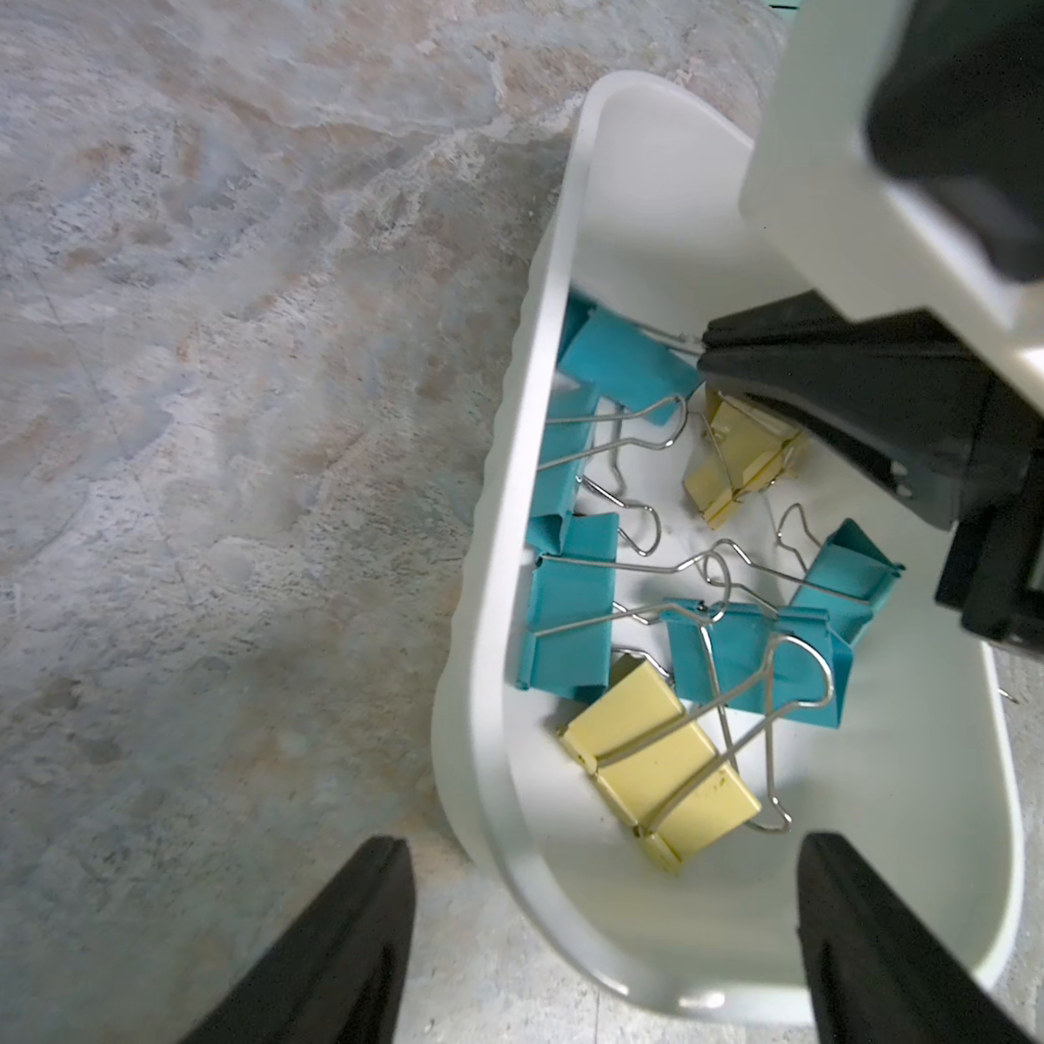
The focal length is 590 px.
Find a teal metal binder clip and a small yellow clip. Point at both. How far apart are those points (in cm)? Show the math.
Teal metal binder clip: at (572, 592), depth ≈ 17.1 cm
Small yellow clip: at (641, 780), depth ≈ 16.6 cm
Offset across the image ≈ 5.3 cm
Depth offset = 17.1 − 16.6 = 0.5 cm
Straight-line distance = √(offset across the image² + depth offset²) = √(5.3² + 0.5²) = 5.3 cm
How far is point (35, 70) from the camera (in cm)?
15.2
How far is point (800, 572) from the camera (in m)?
0.244
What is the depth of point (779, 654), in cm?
17.9
